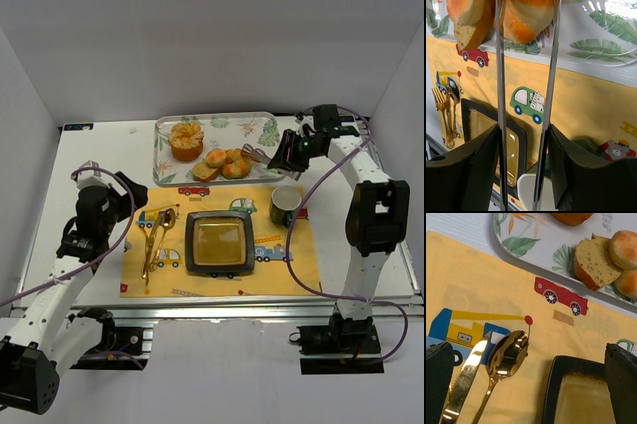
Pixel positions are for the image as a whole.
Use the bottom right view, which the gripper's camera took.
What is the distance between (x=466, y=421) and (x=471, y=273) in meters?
0.175

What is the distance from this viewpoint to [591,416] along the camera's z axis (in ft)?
1.275

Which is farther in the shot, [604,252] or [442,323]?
[604,252]

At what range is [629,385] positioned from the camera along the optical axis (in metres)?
0.107

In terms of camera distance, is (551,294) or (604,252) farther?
(604,252)

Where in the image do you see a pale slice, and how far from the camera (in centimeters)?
[593, 261], 41.1 centimeters

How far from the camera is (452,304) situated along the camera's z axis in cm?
32.2

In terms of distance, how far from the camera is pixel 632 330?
484mm

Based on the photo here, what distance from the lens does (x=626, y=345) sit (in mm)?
467

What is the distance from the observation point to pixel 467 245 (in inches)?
13.61

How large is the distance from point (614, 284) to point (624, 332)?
85 mm

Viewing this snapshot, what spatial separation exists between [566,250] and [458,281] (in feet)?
0.600

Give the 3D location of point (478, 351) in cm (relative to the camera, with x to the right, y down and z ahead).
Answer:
(-6.3, 4.0, 32.6)

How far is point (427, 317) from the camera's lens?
30.4 cm

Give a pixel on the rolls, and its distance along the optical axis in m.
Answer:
(630, 251), 0.401 m

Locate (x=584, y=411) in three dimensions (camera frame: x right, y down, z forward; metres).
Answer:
(0.075, 0.133, 0.383)

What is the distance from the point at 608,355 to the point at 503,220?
0.296 m

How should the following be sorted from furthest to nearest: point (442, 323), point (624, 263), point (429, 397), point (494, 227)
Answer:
point (624, 263), point (494, 227), point (442, 323), point (429, 397)

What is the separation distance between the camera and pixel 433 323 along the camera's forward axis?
0.306m
